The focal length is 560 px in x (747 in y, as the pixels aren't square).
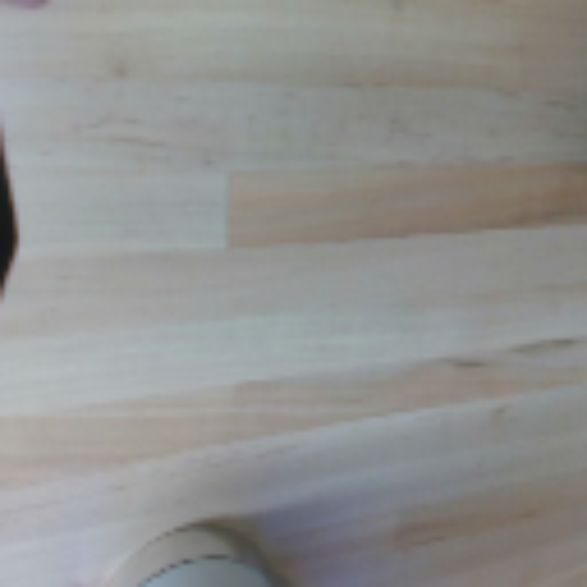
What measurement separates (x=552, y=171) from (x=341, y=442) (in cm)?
20.1

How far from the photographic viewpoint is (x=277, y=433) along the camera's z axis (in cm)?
39.0

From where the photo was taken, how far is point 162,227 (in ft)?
1.037

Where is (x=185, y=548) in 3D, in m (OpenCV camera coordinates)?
(-0.072, 0.128, 0.380)

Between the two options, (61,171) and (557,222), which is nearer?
(61,171)

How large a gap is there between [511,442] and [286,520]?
0.192 metres

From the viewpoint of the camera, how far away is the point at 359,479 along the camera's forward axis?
0.429 metres

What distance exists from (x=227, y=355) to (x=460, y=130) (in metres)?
0.179

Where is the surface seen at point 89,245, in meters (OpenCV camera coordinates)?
(-0.111, -0.019, 0.308)

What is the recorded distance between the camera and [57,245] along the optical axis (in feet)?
0.992

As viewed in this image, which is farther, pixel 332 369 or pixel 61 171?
pixel 332 369

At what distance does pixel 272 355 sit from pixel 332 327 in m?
0.042

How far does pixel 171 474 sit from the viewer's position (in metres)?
0.375

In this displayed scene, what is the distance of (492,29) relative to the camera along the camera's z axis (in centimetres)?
33.5

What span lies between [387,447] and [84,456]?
0.699ft

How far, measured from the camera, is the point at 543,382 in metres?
0.453

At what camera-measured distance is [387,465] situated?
1.420 feet

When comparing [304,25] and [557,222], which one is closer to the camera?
[304,25]

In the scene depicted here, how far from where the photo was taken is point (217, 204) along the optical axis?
12.65 inches

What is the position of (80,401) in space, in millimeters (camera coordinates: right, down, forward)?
(-127, 48, 337)

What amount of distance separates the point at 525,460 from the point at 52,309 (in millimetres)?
379
